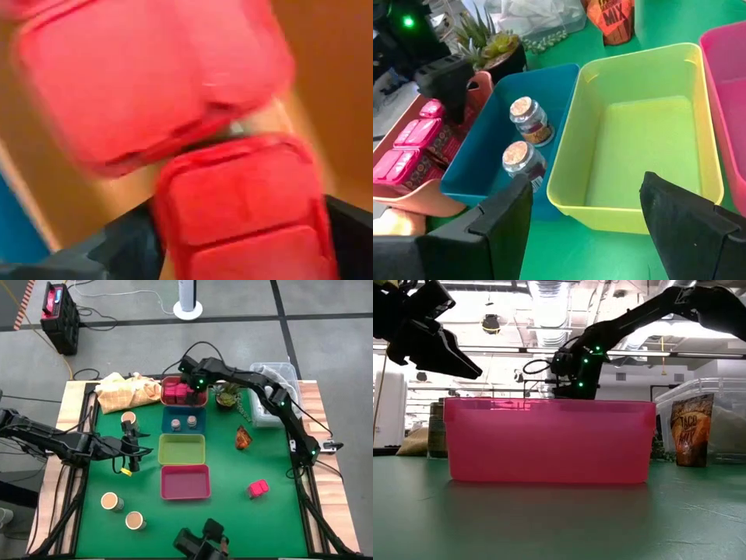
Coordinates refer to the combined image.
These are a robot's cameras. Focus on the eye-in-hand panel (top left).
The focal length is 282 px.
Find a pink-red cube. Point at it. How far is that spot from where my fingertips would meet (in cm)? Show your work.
Where the fingertips would meet: at (247, 205), depth ≈ 10.9 cm
Pink-red cube: at (242, 229), depth ≈ 7.4 cm
Forward = object depth − fingertip depth = 7.4 − 10.9 = -3.5 cm
Right of the fingertips ≈ -0.5 cm
Down from the fingertips ≈ 0.0 cm
Total distance = √(forward² + right² + down²) = √((-3.5)² + (-0.5)² + 0.0²) = 3.5 cm
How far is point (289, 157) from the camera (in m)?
0.07
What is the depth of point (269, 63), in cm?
7.0
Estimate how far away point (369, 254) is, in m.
0.07
